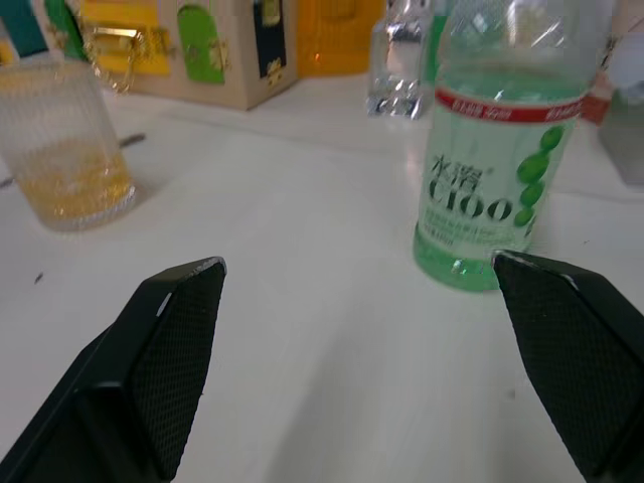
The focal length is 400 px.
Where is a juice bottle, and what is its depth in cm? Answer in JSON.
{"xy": [492, 171], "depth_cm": 17.3}
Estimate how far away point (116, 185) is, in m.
0.272
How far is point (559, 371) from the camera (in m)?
0.075
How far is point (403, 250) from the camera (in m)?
0.237
